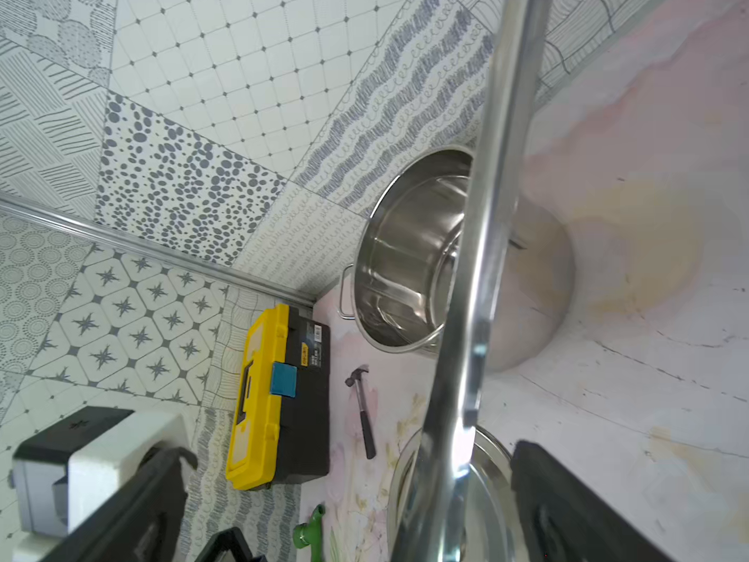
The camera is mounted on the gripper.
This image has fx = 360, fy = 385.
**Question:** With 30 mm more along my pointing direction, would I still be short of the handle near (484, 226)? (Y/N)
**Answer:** N

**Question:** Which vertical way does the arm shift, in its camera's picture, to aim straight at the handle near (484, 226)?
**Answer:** up

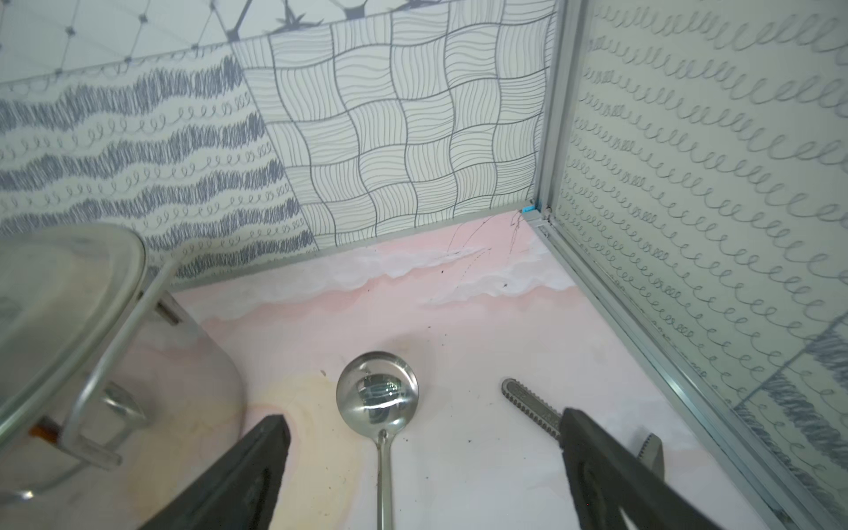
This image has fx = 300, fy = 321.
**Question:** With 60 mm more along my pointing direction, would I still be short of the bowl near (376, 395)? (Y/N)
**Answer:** Y

